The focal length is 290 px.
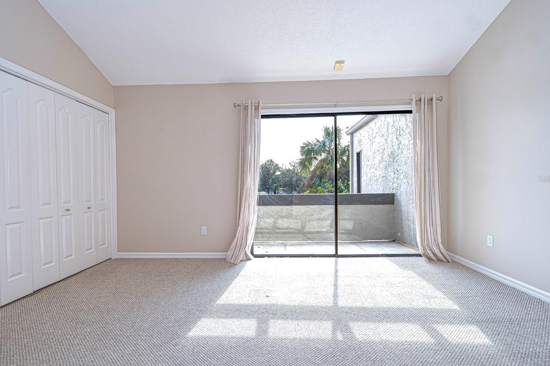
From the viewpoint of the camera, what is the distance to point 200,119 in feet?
12.8

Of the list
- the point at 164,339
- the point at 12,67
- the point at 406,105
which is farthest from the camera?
the point at 406,105

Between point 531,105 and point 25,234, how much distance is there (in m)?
4.71

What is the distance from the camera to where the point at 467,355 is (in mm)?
1755

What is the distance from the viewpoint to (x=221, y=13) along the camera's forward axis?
2846mm

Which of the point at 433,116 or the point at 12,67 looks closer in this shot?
the point at 12,67

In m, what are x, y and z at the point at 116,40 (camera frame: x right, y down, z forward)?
(-1.78, -1.60, 3.12)

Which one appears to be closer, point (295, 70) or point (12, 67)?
point (12, 67)

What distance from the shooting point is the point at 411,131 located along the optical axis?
395 centimetres

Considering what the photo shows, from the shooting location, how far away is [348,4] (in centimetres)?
276

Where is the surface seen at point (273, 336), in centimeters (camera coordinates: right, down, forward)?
(-1, 103, 194)

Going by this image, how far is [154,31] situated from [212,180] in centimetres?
189

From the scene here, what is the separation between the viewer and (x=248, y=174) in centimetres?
376

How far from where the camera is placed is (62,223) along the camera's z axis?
301 cm

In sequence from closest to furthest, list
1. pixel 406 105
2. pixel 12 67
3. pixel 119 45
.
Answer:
pixel 12 67 → pixel 119 45 → pixel 406 105

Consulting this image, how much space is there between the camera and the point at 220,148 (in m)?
3.89

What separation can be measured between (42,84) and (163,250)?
2.37 meters

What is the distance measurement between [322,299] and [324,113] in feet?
8.03

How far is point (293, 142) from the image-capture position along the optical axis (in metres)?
4.00

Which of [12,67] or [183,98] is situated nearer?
[12,67]

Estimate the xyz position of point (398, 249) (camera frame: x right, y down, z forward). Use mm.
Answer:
(1678, 909, 3976)

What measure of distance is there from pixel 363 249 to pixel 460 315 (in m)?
1.75

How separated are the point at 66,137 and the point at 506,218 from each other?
4.64 metres
